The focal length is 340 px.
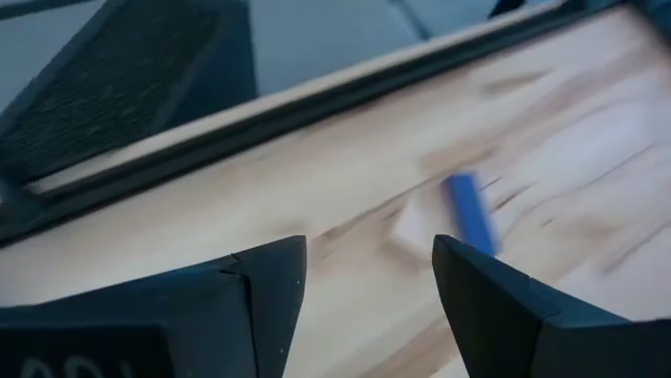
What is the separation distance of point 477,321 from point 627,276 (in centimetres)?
32.8

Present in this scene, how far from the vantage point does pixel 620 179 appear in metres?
0.349

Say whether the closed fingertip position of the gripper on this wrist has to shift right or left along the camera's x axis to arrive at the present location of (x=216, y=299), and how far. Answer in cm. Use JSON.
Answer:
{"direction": "left", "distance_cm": 2.9}

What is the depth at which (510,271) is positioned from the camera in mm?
79

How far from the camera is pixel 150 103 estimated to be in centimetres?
59.9

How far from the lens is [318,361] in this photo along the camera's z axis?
242 millimetres

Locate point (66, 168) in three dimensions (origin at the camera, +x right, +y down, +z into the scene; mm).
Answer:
(-210, -19, 259)

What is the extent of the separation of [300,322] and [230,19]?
670mm

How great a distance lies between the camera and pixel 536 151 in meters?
0.346

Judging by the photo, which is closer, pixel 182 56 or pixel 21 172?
pixel 21 172

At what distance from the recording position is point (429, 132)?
13.21 inches

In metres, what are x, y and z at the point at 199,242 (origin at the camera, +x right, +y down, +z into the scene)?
(-0.108, 0.038, 0.263)

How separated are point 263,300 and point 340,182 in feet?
0.771

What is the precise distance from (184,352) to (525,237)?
327 millimetres

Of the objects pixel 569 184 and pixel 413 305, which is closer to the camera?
pixel 413 305

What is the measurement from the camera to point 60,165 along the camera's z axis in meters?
0.260

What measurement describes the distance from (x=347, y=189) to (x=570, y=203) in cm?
22.1

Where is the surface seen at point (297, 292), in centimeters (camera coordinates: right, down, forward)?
(-1.1, 2.7, 9.1)

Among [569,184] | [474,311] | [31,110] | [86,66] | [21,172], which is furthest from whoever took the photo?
[86,66]

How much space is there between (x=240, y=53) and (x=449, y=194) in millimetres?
637

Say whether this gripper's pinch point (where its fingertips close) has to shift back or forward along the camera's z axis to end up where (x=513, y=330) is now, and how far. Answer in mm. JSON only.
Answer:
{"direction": "back", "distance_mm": 45}

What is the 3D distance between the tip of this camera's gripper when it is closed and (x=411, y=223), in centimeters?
16.2

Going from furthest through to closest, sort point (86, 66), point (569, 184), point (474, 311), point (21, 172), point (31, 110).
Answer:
1. point (86, 66)
2. point (31, 110)
3. point (569, 184)
4. point (21, 172)
5. point (474, 311)

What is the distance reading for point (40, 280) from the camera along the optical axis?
0.775 ft

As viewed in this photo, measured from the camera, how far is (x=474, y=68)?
1.245ft

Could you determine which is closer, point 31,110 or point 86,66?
point 31,110

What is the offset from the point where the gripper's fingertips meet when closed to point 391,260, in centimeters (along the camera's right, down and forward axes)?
(3.4, 3.7, 17.0)
